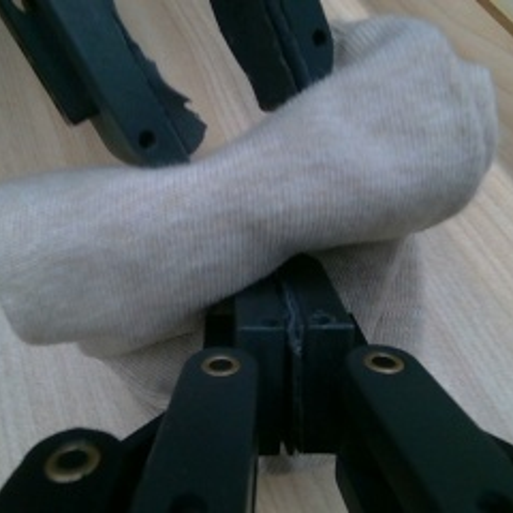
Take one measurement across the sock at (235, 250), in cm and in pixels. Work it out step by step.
Physical size: about 8.1 cm
Opposite edges: (32, 342), (494, 133)
Apparent size = sqrt((494 - 32)^2 + (342 - 133)^2) = 507 px
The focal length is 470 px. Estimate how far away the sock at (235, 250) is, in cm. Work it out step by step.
Depth = focal length * physical size / apparent size = 470 * 8.1 / 507 = 7.5 cm
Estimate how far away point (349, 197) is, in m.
0.07
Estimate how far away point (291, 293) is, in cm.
7.4
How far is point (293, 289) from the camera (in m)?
0.07
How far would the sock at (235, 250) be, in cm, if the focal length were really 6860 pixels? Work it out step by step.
Depth = focal length * physical size / apparent size = 6860 * 8.1 / 507 = 109.6 cm
